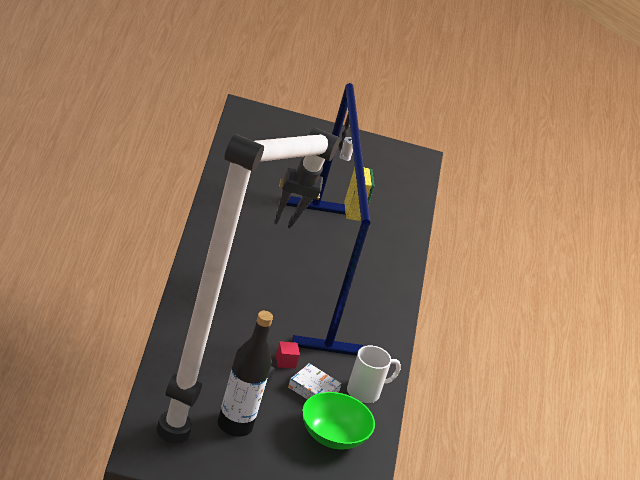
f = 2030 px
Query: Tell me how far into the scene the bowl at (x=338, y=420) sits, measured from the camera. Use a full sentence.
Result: Looking through the camera, the bowl at (x=338, y=420) is about 4.33 metres away.
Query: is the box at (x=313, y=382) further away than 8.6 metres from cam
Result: no
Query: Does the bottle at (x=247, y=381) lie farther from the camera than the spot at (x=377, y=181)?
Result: no
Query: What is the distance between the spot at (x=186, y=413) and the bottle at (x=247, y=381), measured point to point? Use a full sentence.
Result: The spot at (x=186, y=413) and the bottle at (x=247, y=381) are 0.14 metres apart.
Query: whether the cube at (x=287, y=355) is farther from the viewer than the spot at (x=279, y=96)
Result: no
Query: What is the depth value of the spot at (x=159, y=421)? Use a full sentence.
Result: The spot at (x=159, y=421) sits 4.17 metres from the camera.
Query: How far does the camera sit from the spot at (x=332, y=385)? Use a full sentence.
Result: The spot at (x=332, y=385) sits 4.39 metres from the camera.
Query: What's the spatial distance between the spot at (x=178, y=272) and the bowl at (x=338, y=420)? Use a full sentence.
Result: The actual distance between the spot at (x=178, y=272) and the bowl at (x=338, y=420) is close to 0.56 metres.
